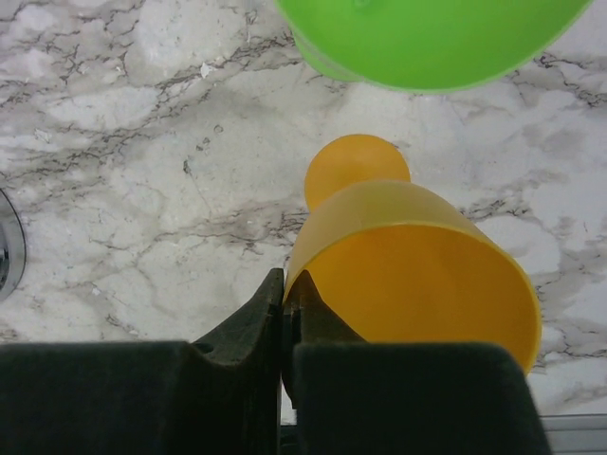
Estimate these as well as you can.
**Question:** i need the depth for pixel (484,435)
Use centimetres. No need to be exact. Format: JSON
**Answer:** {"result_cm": 3}

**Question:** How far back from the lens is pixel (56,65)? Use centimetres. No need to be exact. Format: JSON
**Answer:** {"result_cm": 24}

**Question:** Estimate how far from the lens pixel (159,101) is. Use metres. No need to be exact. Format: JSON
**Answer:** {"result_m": 0.24}

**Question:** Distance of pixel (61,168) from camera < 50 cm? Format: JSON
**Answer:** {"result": true}

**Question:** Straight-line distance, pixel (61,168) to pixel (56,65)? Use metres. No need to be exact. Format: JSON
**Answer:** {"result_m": 0.07}

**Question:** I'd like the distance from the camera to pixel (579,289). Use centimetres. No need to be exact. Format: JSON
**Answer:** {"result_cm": 29}

